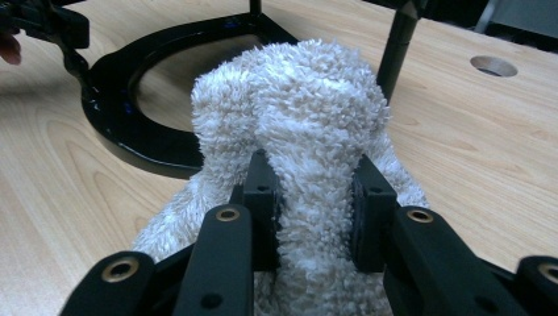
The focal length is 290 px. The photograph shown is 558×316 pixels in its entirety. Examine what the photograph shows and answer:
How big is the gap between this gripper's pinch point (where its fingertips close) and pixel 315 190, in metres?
0.029

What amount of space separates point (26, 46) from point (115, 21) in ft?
0.362

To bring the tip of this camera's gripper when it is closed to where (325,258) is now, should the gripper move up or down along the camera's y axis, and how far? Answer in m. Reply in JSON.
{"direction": "down", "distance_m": 0.022}

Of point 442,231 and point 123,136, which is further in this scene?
point 123,136

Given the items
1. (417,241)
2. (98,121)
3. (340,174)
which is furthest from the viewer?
(98,121)

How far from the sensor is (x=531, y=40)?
1.601 m

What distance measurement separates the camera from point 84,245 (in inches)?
6.90

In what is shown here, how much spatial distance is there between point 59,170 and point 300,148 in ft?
0.711

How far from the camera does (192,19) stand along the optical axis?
0.414m

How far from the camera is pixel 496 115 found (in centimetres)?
27.2

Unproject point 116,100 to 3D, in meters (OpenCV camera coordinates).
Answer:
(-0.146, -0.051, 0.256)

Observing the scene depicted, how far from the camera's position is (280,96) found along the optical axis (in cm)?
8.9

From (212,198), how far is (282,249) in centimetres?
3.9

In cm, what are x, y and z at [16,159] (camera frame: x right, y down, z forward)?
(-20.5, 0.2, 22.3)

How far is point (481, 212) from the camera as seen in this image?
197mm

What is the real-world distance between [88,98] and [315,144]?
0.246 m

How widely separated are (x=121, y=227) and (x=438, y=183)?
0.225m

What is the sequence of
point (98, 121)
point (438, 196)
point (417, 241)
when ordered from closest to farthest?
point (417, 241) → point (438, 196) → point (98, 121)

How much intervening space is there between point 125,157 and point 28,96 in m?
0.154

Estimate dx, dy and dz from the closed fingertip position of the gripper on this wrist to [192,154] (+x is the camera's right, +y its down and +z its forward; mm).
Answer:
(-73, -9, 103)

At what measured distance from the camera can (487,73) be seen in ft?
1.073

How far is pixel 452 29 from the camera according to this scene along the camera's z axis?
1.330ft

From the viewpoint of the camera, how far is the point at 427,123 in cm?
26.2

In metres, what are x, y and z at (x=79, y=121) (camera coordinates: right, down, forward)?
(-0.178, -0.032, 0.255)

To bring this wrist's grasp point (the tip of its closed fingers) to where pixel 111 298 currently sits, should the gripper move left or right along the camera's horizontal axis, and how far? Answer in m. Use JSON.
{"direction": "left", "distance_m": 0.039}

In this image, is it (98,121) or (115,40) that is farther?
(115,40)

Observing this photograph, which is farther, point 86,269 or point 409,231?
point 86,269
